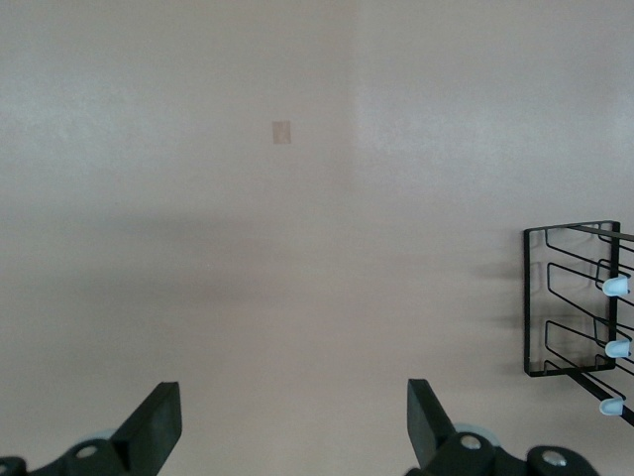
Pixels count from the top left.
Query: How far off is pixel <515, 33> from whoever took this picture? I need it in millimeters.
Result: The camera is 499 millimeters from pixel <515, 33>.
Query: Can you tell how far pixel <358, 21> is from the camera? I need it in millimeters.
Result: It's roughly 495 millimeters from the lens.
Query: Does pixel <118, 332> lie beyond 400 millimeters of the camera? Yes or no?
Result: Yes.
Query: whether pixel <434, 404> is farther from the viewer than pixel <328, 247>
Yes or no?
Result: No.
